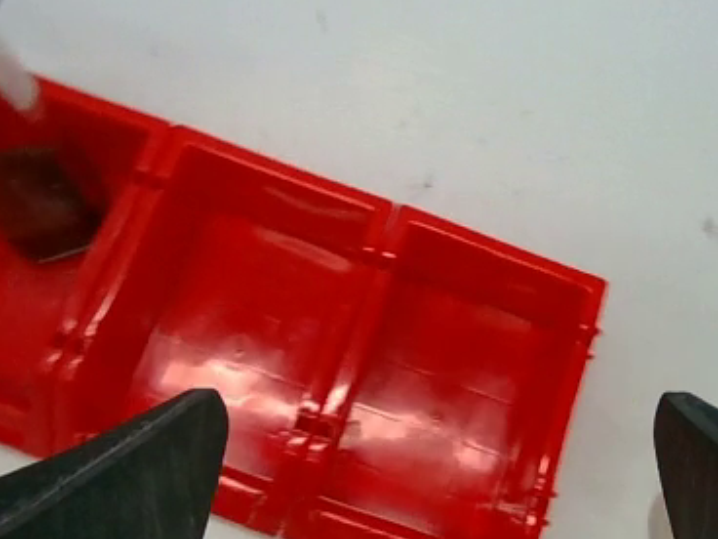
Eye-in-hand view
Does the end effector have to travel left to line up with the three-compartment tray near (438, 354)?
yes
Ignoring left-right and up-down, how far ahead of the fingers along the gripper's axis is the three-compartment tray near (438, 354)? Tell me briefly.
The three-compartment tray near (438, 354): 18.8 cm.
